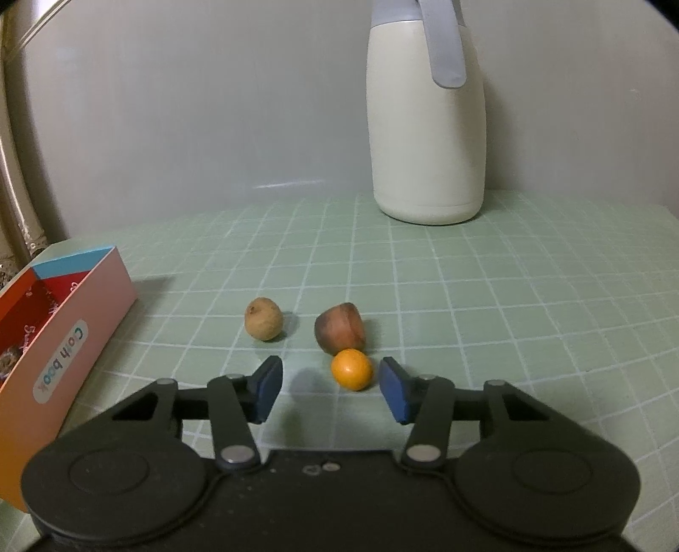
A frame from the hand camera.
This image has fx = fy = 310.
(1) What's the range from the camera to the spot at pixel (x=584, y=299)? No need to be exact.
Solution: 19 cm, roughly.
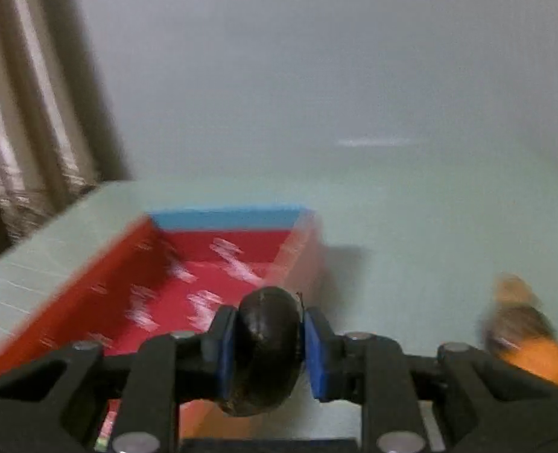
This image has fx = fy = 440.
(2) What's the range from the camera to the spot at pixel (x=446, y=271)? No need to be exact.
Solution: 33 cm, roughly.
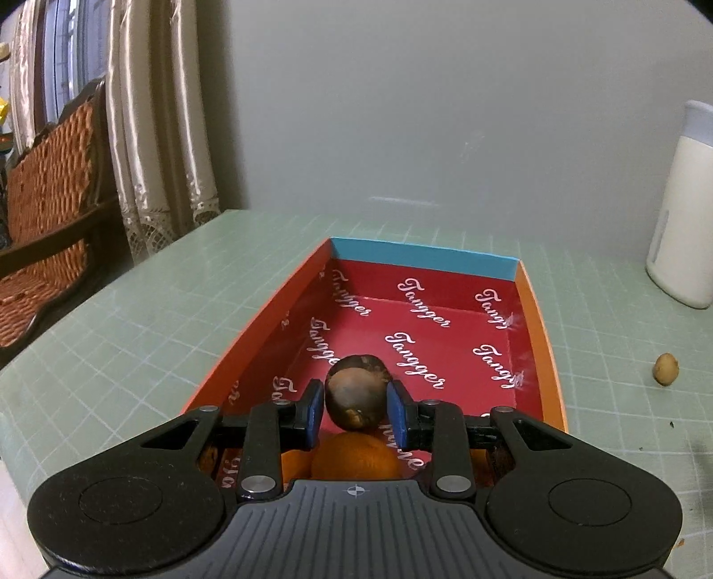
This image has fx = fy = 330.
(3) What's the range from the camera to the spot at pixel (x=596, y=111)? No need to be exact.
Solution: 31 cm, roughly.
